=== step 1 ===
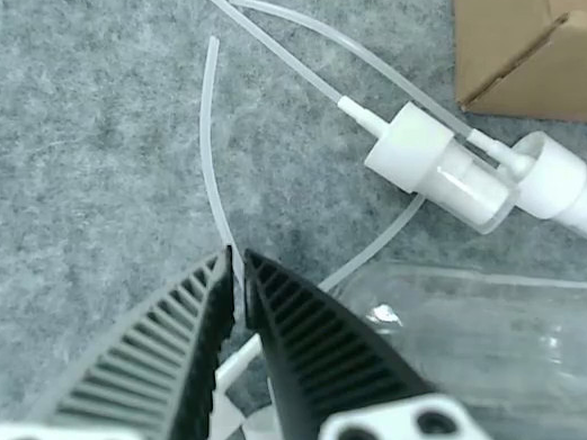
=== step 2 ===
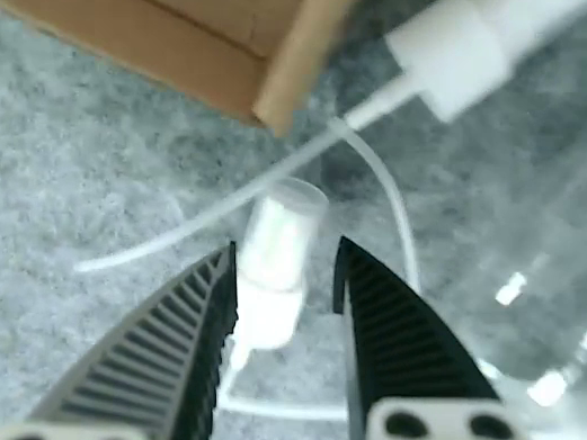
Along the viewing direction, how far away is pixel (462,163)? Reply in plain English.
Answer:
Around 14.5 cm.
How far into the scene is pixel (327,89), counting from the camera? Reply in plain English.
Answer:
Its depth is about 14.3 cm.
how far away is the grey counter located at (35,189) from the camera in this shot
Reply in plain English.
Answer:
Roughly 16.9 cm.
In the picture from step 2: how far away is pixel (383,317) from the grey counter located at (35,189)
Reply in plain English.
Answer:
That's roughly 12.6 cm.
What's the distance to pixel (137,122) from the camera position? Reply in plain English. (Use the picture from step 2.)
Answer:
That's 15.8 cm.
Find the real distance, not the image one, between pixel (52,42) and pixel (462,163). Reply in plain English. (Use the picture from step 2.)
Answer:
roughly 12.7 cm
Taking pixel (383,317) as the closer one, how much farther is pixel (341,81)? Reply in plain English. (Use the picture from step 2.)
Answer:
The gap is 3.7 cm.
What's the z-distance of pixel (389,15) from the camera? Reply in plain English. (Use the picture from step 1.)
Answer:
Its depth is about 19.0 cm.
